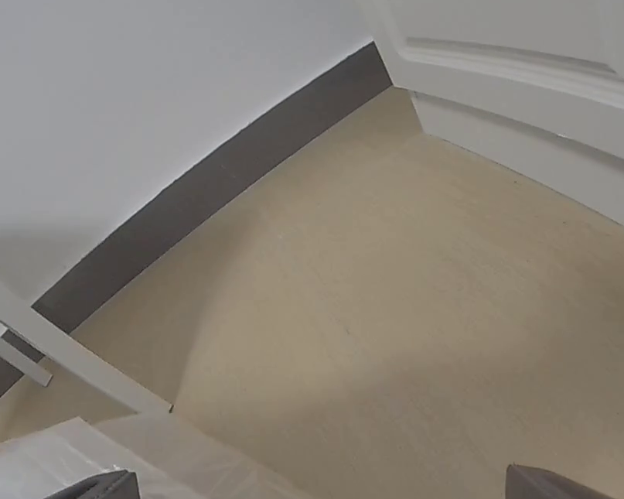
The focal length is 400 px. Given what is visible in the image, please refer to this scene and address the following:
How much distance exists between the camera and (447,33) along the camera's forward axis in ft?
1.162

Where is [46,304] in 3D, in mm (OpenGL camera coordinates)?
(-499, -97, -665)

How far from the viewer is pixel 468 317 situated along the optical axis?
337 mm

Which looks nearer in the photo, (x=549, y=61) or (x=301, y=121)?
(x=549, y=61)

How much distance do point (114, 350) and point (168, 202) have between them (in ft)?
0.879

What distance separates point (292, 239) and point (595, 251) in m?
0.367

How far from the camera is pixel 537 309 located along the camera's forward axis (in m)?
0.308

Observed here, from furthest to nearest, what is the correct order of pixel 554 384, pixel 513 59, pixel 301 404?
pixel 301 404 > pixel 513 59 > pixel 554 384

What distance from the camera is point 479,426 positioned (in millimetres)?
268

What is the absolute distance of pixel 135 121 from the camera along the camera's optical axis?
604 mm

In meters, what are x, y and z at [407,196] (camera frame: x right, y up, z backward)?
(0.120, 0.066, -0.494)

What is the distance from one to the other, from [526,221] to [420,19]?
233 mm

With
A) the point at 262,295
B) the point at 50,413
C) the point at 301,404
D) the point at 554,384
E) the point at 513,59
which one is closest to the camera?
the point at 554,384

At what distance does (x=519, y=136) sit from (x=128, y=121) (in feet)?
1.835

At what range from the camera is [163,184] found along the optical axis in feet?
2.194

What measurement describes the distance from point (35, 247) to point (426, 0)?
0.696 meters

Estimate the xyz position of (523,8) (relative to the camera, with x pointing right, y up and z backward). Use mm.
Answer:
(155, 180, -251)

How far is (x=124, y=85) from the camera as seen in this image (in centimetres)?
57.0

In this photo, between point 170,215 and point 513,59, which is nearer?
point 513,59

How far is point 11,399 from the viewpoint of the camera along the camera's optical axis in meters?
0.661

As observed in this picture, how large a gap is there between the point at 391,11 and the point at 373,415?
417mm

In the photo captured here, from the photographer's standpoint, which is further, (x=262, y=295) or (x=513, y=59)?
(x=262, y=295)

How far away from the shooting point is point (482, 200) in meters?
0.426
